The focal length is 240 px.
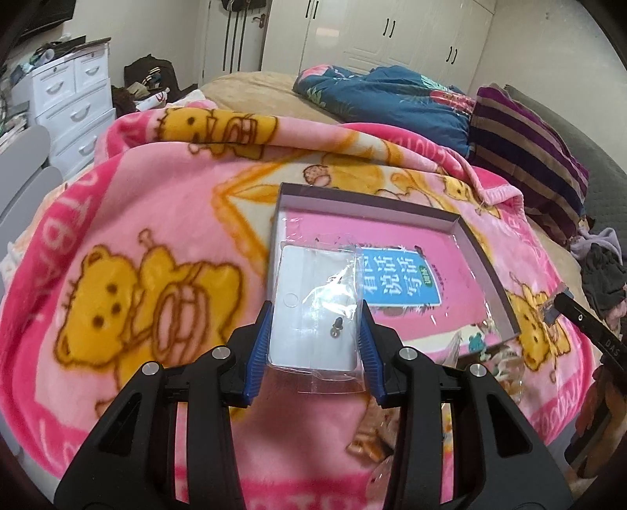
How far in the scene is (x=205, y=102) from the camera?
1.516 feet

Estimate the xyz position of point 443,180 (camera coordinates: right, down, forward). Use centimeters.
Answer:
(30.0, -16.0, 48.2)

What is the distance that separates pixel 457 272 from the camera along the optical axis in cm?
31.2

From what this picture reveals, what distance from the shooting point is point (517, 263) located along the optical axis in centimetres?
36.3

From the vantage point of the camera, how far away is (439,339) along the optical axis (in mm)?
230

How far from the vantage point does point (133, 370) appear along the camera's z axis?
0.146 metres

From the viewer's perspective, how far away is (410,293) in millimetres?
266

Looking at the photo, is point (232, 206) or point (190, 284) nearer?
point (190, 284)

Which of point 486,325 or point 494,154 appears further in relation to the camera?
point 494,154

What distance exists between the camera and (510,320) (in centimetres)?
23.3

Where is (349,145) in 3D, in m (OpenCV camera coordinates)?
(0.068, -0.198, 0.426)

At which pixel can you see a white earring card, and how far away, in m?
(314,310), 0.123 m

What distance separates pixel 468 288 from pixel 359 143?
324 mm

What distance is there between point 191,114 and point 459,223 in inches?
19.29

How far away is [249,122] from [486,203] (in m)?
0.563

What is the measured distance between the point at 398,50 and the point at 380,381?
287.1 centimetres

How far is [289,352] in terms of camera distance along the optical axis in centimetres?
11.0

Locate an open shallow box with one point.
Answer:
[365,200]

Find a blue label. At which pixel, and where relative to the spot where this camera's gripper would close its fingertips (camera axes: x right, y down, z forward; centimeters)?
(400, 281), offset (10.4, 0.2, 14.3)

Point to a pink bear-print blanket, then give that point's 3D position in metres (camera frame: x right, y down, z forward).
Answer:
(118, 275), at (-0.214, 0.028, 0.200)

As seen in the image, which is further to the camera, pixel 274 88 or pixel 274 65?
pixel 274 65
